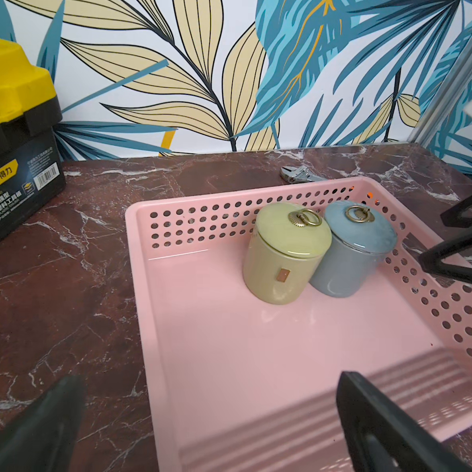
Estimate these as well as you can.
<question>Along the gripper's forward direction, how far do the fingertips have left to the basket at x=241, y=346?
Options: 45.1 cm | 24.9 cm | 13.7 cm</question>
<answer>13.7 cm</answer>
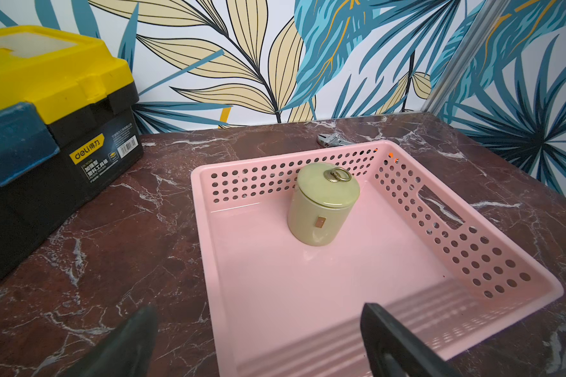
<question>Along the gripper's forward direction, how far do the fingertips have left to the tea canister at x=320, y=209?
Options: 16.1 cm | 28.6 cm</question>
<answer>16.1 cm</answer>
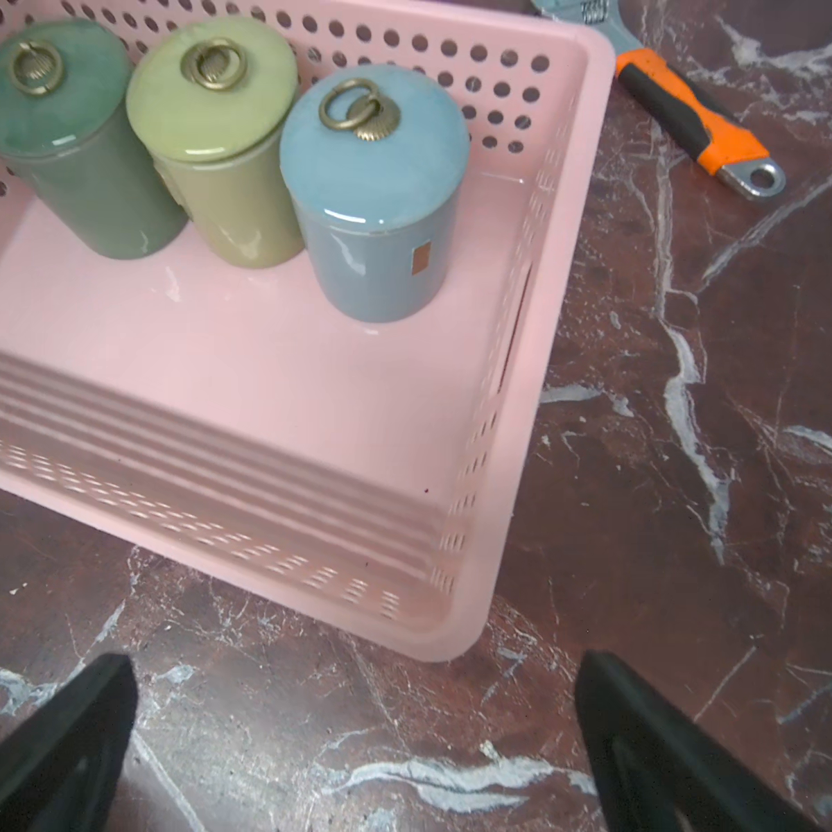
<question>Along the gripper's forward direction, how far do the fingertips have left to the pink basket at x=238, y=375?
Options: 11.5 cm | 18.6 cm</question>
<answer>18.6 cm</answer>
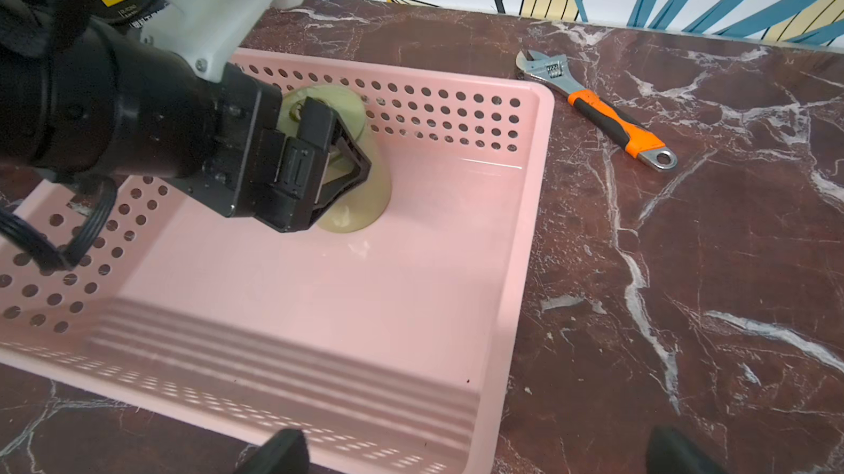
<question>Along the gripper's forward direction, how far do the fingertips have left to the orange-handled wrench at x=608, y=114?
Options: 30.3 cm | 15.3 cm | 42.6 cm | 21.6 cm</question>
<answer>30.3 cm</answer>
